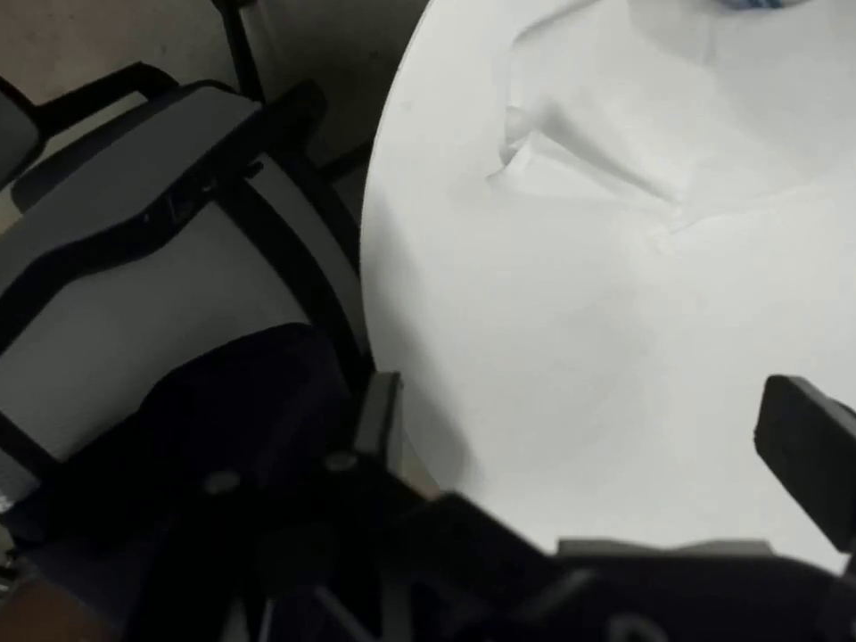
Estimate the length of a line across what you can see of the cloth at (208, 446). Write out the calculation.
True size: about 21.5 cm
Opposite edges: (49, 577), (331, 346)
Size in the image = sqrt((331 - 49)^2 + (577 - 346)^2) = 365 px
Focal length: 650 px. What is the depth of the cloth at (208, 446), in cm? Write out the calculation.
Depth = focal length * true size / size in the image = 650 * 21.5 / 365 = 38.3 cm
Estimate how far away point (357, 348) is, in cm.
86.2
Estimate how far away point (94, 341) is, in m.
0.467
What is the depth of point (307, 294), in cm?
82.6
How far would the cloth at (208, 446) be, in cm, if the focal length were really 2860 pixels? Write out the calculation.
Depth = focal length * true size / size in the image = 2860 * 21.5 / 365 = 168.5 cm
